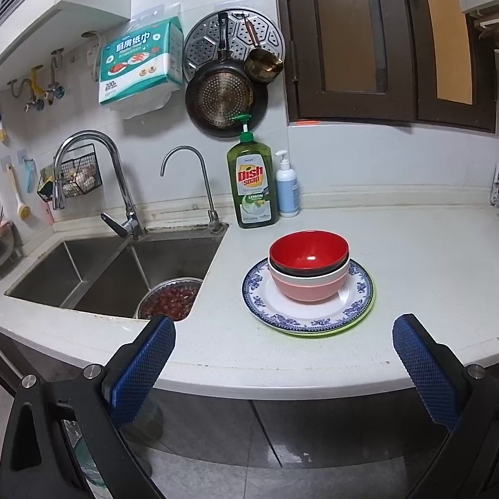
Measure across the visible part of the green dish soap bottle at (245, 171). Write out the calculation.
Real size ≈ 10.9 cm
Opposite edges: (229, 173), (272, 168)
Apparent size = √((272 − 229)² + (173 − 168)²) = 43 px
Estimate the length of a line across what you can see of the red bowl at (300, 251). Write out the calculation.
Real size ≈ 12.5 cm
Opposite edges: (269, 257), (348, 247)
Apparent size = √((348 − 269)² + (257 − 247)²) = 80 px
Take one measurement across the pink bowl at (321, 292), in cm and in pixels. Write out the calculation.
Real size ≈ 9.6 cm
Opposite edges: (280, 289), (342, 286)
Apparent size = √((342 − 280)² + (289 − 286)²) = 62 px
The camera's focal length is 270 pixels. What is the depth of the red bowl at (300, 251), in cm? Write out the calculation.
Depth = focal length × real size ÷ apparent size = 270 × 12.5 ÷ 80 = 42.2 cm
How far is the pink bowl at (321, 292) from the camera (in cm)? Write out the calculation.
Depth = focal length × real size ÷ apparent size = 270 × 9.6 ÷ 62 = 41.8 cm
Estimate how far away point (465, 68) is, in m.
0.603
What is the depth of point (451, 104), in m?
0.664
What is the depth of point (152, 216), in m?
0.822
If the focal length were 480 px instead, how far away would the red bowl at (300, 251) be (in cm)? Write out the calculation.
Depth = focal length × real size ÷ apparent size = 480 × 12.5 ÷ 80 = 75.0 cm
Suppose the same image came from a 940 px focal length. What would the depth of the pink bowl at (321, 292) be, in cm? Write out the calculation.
Depth = focal length × real size ÷ apparent size = 940 × 9.6 ÷ 62 = 145.5 cm
